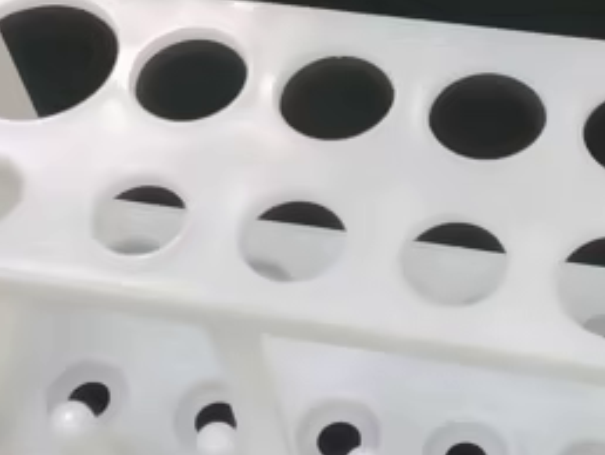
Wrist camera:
Out of the surface at <137, 416> and the surface at <48, 120>, which is closer in? Return JSON.

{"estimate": "surface at <48, 120>"}

I want to know how far the surface at <29, 200> is from the camera. Measure in centimetres. Return JSON.

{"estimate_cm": 26.3}

How far off is the surface at <118, 155> from whoever took this picture? Measure in centimetres. Return JSON.

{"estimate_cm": 26.6}

How far off is the surface at <388, 151> from whoever took this picture? Measure in centimetres. Return JSON.

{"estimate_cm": 25.9}

Estimate depth: the surface at <223, 92>. Measure in centimetres. Return JSON.

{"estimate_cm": 29.0}

How far is the surface at <45, 397> from where the picture was taken? Measure in centimetres. Return JSON.

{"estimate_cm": 31.7}

